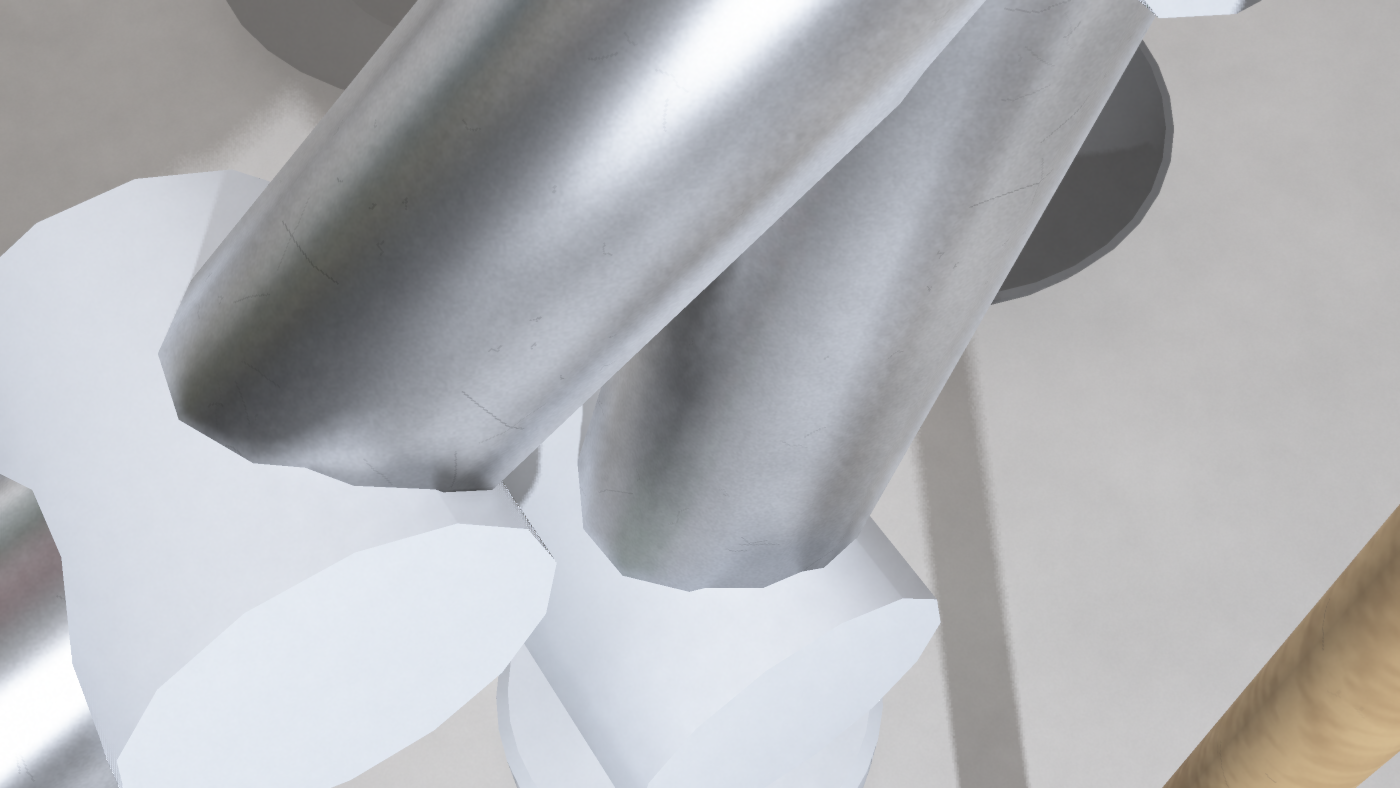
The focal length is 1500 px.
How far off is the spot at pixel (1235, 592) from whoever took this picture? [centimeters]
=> Approx. 50.8 cm.
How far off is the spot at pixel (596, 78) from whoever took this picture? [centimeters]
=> Approx. 21.9 cm.
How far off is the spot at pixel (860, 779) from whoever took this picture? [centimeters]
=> Approx. 44.4 cm.
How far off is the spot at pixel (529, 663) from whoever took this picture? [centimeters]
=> Approx. 46.0 cm.
